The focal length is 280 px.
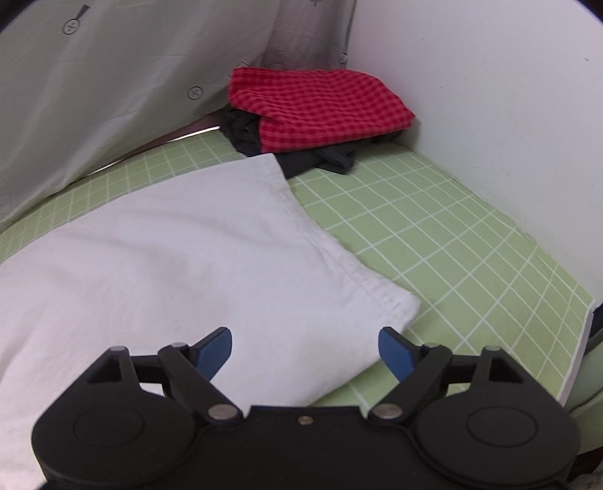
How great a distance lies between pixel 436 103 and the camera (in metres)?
0.367

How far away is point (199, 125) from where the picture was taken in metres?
0.461

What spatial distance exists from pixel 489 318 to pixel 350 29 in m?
0.561

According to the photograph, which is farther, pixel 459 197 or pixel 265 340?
pixel 459 197

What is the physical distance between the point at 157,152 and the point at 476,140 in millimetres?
526

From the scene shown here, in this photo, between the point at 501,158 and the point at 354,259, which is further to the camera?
the point at 501,158

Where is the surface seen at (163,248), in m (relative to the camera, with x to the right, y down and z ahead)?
(-0.153, -0.014, 0.271)

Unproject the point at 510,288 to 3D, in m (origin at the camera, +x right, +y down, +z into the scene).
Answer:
(0.233, 0.031, 0.261)

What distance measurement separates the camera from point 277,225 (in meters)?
0.296

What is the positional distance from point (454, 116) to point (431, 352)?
1.365 ft

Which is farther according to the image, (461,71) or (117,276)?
(461,71)

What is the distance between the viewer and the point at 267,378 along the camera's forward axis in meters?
0.193

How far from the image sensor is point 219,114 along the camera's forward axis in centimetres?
46.5

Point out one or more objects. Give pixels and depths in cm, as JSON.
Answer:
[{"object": "folded red checked cloth", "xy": [320, 106], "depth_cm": 38.6}, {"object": "mat", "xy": [452, 245], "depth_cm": 30.0}]

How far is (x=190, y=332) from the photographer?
211 mm

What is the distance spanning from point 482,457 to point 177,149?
1.727 ft

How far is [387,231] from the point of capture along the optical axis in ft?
1.009

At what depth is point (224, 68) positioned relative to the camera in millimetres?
392
